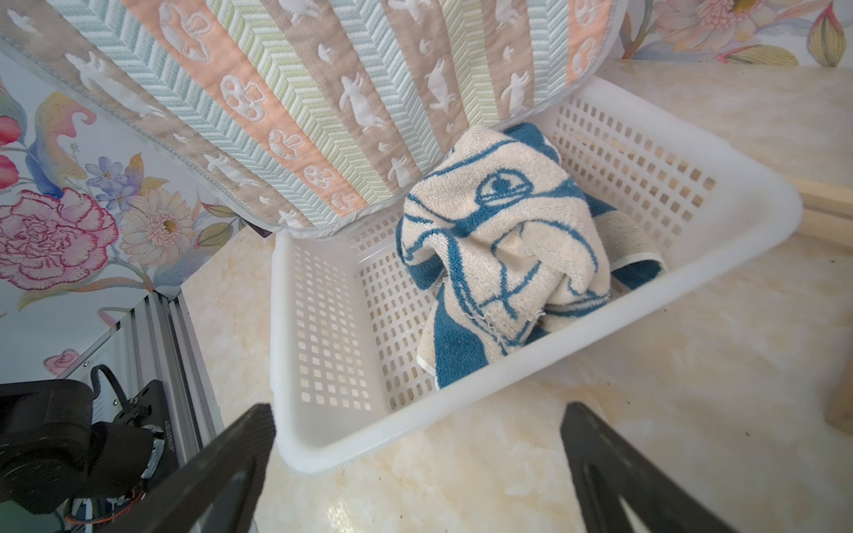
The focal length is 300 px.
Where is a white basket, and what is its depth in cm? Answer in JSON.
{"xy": [712, 204], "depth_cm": 20.3}
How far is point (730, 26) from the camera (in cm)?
34.1
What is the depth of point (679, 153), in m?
0.218
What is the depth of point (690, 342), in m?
0.232
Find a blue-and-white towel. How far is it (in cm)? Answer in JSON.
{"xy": [496, 223], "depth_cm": 21.0}
